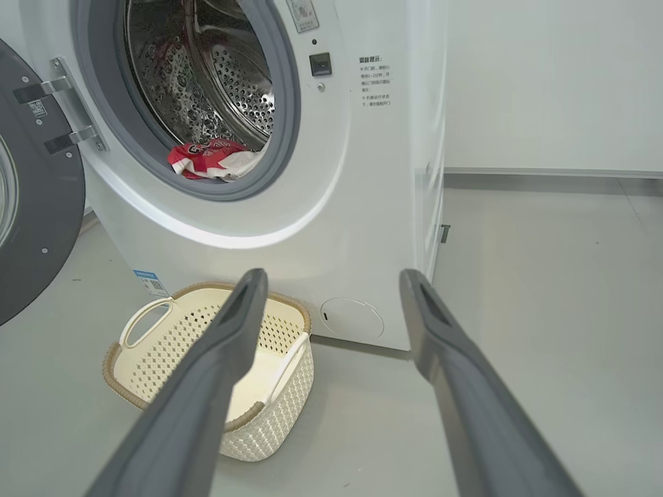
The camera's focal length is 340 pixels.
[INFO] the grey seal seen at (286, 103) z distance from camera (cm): 39.4
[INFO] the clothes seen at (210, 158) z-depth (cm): 54.7
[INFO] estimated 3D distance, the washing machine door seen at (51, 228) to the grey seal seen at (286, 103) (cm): 38.8
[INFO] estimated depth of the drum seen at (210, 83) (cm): 60.8
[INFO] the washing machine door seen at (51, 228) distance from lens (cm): 47.5
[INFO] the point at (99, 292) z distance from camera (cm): 89.0
